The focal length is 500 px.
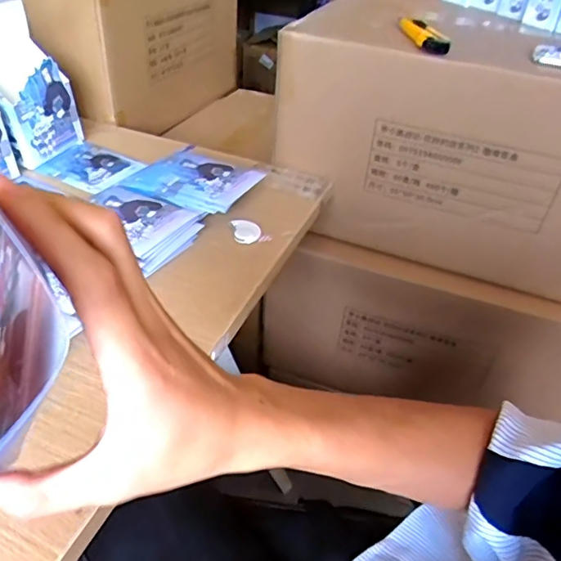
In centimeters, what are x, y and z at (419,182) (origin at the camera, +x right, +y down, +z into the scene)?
(19.8, -13.9, 71.2)

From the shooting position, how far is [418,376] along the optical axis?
0.89 m

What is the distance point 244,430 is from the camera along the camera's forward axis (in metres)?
0.25

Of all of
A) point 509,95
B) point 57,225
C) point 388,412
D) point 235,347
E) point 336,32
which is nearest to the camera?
point 57,225

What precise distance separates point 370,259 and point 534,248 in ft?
0.76

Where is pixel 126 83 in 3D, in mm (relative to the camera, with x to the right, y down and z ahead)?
(-268, -342, 872)

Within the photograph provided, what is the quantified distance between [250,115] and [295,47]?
42.4 cm

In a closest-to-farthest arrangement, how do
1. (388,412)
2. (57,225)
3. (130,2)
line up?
(57,225), (388,412), (130,2)

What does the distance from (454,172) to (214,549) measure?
1.769 feet

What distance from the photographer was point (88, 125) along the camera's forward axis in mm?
876

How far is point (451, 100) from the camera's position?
0.62 metres

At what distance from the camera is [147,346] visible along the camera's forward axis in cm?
19.9

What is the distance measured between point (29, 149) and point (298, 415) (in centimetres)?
64.3

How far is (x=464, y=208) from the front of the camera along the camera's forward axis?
69.9 centimetres

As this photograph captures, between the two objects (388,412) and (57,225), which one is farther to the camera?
(388,412)

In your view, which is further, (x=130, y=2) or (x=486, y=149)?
(x=130, y=2)

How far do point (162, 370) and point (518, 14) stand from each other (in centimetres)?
84.7

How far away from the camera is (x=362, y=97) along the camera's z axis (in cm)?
66.6

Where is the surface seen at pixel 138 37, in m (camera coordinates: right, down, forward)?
(-0.246, -0.421, 0.870)

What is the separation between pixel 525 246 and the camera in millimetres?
698

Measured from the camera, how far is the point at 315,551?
0.47 meters

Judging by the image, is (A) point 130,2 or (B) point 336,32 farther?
(A) point 130,2

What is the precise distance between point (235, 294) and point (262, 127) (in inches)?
21.94
